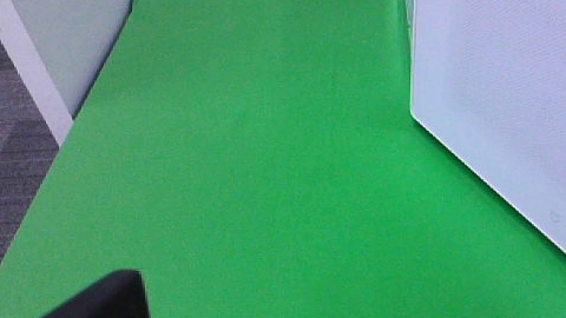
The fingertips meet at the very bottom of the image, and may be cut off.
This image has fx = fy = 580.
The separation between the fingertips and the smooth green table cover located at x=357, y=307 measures 0.322 meters.
